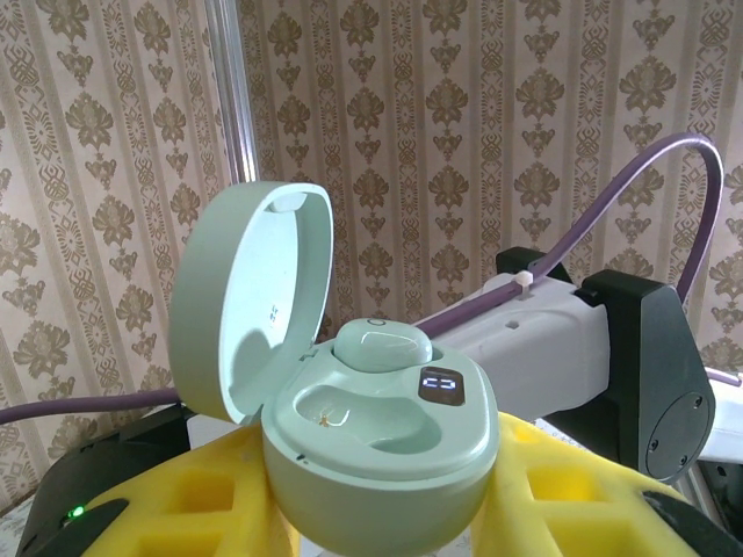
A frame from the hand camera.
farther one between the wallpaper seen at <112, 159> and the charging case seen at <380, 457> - The wallpaper.
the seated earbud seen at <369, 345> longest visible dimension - 0.020 m.
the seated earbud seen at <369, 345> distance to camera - 0.094 m.
